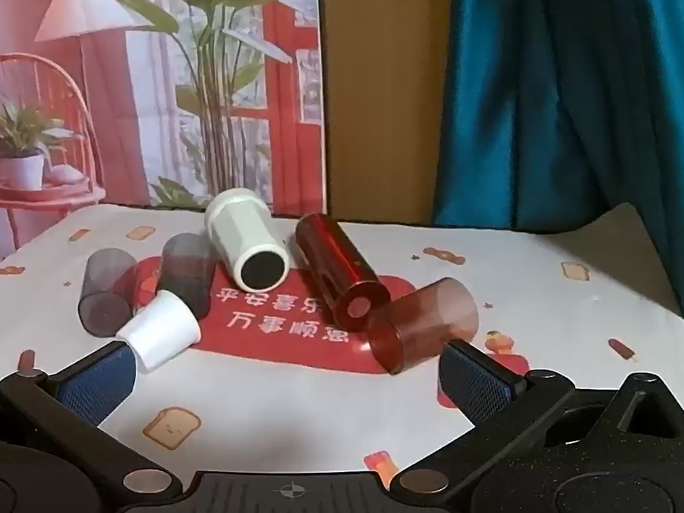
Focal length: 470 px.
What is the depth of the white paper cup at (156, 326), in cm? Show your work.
Actual size ≈ 5.6 cm
Endpoints: (142, 308), (177, 354)
Size in the image = √((177 − 142)² + (354 − 308)²) = 58 px
Depth = focal length × actual size / size in the image = 470 × 5.6 / 58 = 45.4 cm
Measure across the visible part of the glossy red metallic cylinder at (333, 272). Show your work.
Actual size ≈ 6.0 cm
Endpoints: (317, 285), (359, 253)
Size in the image = √((359 − 317)² + (285 − 253)²) = 53 px
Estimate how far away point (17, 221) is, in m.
1.070
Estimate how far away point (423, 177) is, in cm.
74.2
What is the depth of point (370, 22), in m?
0.723
